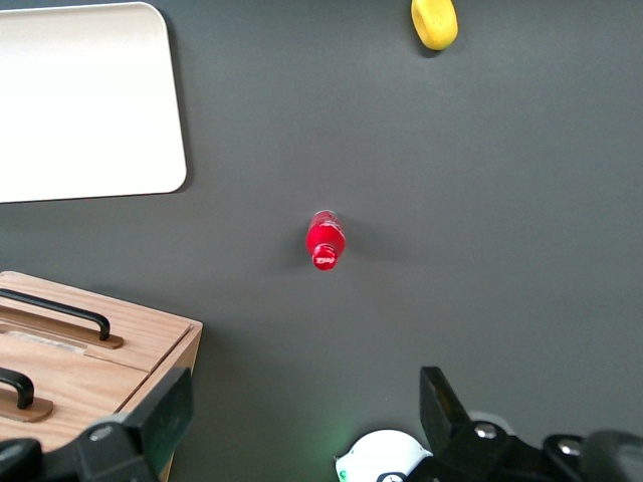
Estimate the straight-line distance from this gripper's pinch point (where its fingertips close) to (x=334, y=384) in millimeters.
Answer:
561

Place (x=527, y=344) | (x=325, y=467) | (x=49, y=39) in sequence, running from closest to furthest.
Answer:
(x=49, y=39)
(x=527, y=344)
(x=325, y=467)

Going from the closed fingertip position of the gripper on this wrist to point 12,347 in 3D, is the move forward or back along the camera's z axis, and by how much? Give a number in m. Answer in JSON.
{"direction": "forward", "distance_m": 0.298}

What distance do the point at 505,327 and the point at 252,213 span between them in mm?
466

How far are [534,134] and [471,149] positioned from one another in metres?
0.098

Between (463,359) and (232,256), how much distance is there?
0.433 meters

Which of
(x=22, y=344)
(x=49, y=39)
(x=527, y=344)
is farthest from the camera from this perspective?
(x=527, y=344)

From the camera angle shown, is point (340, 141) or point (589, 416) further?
point (589, 416)

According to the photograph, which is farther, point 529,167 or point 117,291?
point 117,291

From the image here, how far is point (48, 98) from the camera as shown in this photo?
1.848 feet

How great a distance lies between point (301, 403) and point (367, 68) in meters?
0.564

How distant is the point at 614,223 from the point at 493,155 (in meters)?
0.233

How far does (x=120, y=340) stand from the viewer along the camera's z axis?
521mm

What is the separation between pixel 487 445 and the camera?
8.8 cm

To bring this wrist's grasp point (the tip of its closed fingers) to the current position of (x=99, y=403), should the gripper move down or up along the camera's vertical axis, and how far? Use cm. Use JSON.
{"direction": "down", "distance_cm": 11.9}

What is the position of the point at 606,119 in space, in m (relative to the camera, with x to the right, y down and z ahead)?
(0.423, -0.184, 0.579)

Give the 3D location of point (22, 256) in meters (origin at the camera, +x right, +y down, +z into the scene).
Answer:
(-0.491, 0.024, 0.621)

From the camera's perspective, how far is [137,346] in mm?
524

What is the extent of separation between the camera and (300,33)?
0.548 m

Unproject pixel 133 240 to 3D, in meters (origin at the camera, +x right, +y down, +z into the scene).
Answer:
(-0.309, -0.002, 0.616)

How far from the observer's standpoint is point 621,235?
24.46 inches

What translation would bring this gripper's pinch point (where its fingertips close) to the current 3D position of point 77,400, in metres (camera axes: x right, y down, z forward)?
(-0.253, 0.115, 0.250)

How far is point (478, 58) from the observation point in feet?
1.829

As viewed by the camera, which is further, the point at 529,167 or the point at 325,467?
the point at 325,467

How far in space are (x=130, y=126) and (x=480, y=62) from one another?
0.525 meters

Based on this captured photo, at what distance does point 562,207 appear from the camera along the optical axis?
24.00 inches

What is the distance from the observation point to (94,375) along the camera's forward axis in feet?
1.472
